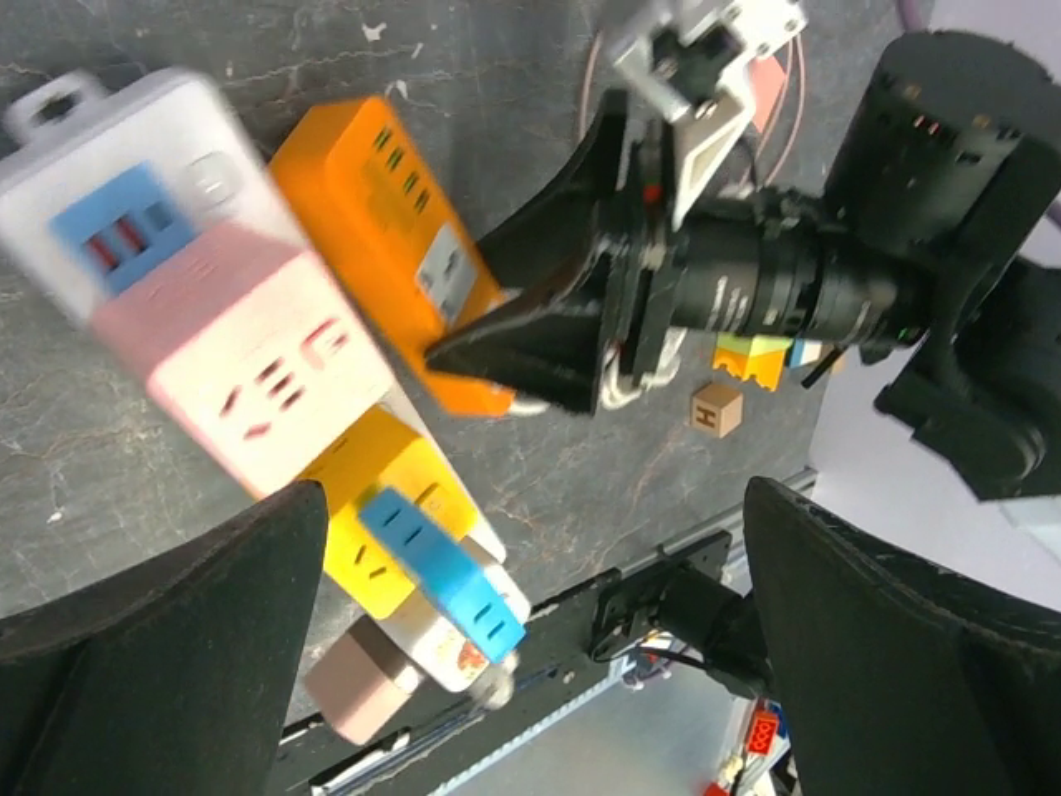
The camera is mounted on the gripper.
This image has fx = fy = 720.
The plug located at (445,571) less wide than 4.1 centimetres?
Answer: yes
how far between the orange power strip located at (352,174) and the plug located at (445,571)
Give it in centimetres. No need to be exact.
Answer: 15
What's the distance to the plug located at (445,571) from the camera position in centimetres? No need to be exact.
Answer: 25
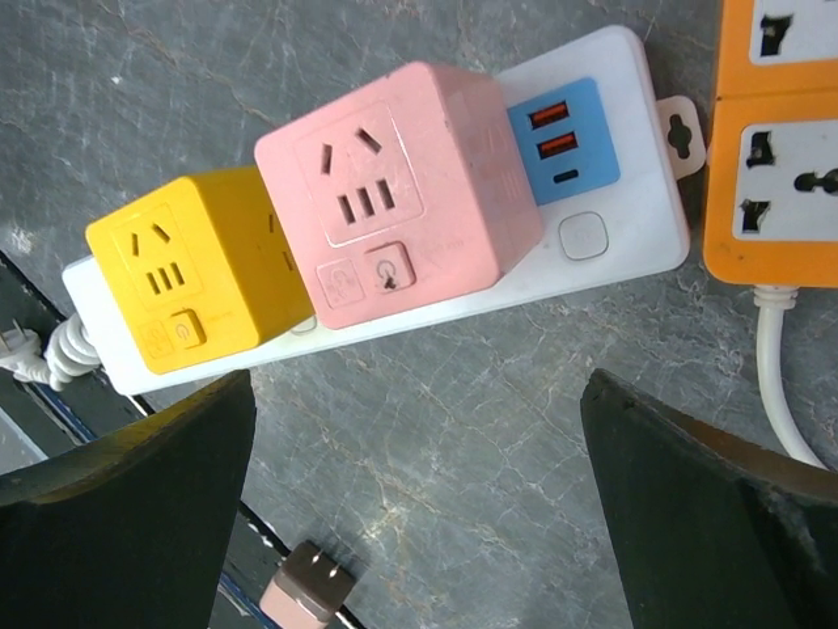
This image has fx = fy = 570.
The pink cube less wide than 10 centimetres?
Answer: yes
how far between the white power strip located at (617,229) and the pink cube located at (393,176)
Give it in centimetres. No need to be exact.
Answer: 8
What's the distance to the white power strip located at (617,229) from the camera position in centimetres? No need to be exact.
Answer: 19
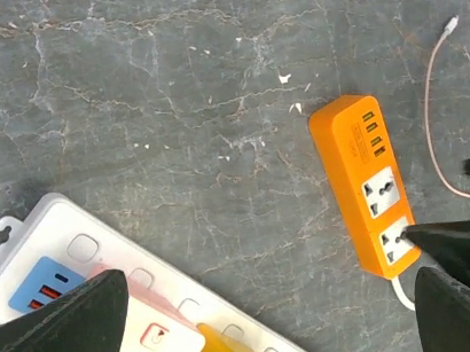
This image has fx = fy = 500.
The orange power strip located at (347,125) less wide than 10 centimetres?
Answer: yes
how far between the white power strip located at (63,234) and the orange power strip located at (347,125)
Give it in centimetres. No need to be exact.
Answer: 22
What's the distance to the orange power strip located at (347,125) from the camera position in centimetres? No need to be exact.
Answer: 38
